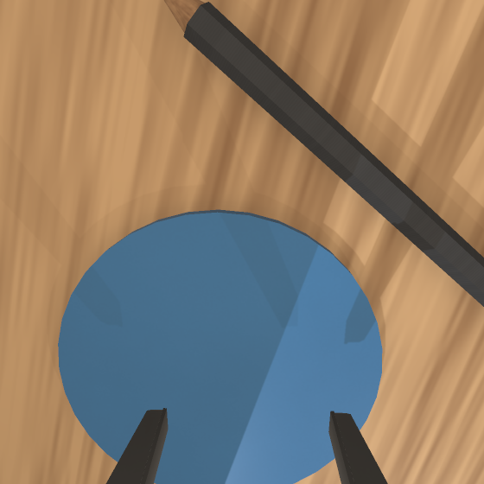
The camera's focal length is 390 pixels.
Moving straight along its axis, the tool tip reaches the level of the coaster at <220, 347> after 1.5 cm.
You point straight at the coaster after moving 0.9 cm left and 1.4 cm up.
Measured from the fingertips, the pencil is 8.0 cm away.
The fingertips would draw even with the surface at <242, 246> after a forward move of 1.6 cm.
